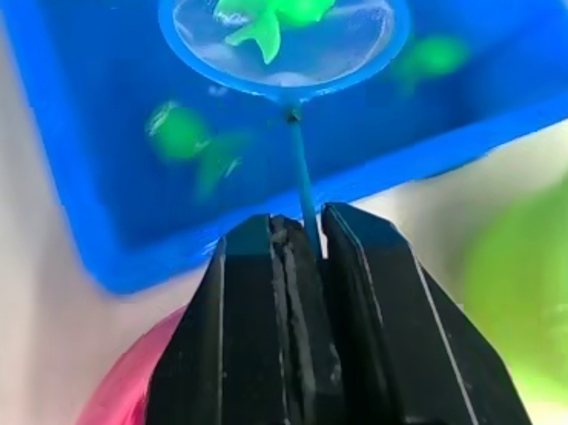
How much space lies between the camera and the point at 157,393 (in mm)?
63

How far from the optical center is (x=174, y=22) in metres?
0.181

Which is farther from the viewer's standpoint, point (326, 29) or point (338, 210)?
point (326, 29)

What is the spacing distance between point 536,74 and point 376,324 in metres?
0.203

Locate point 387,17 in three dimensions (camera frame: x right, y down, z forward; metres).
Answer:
(0.031, -0.058, 0.178)

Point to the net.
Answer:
[283,20]

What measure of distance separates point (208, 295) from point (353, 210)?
0.084 feet

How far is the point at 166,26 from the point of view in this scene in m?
0.180

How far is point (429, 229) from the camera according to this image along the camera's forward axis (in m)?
0.253

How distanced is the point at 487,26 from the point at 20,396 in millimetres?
236

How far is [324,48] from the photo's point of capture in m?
0.176

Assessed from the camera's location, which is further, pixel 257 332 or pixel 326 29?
pixel 326 29

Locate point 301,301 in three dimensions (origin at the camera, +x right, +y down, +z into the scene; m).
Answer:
(0.002, 0.010, 0.070)

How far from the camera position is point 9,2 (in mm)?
190

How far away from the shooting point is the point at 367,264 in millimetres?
71

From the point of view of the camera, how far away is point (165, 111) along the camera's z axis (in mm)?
229

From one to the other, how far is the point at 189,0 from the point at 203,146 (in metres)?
0.061
